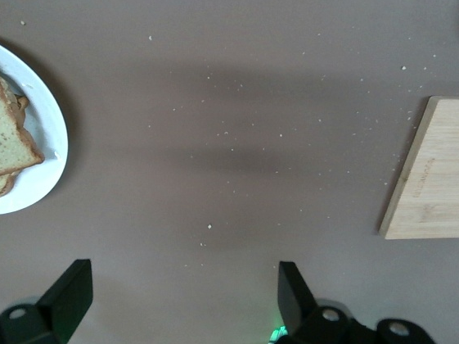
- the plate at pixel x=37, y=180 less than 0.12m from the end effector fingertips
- No
